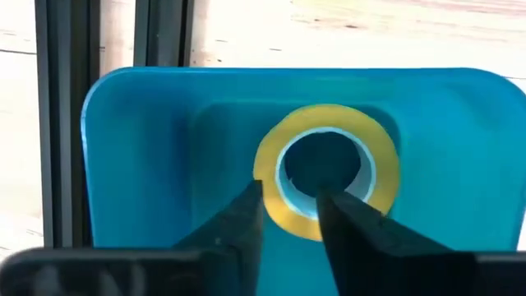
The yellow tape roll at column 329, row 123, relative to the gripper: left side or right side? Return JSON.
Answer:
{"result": "right"}
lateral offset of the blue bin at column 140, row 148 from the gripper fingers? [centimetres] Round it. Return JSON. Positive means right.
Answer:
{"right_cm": -6}
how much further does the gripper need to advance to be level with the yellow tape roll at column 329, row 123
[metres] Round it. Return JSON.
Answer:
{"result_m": 0.01}
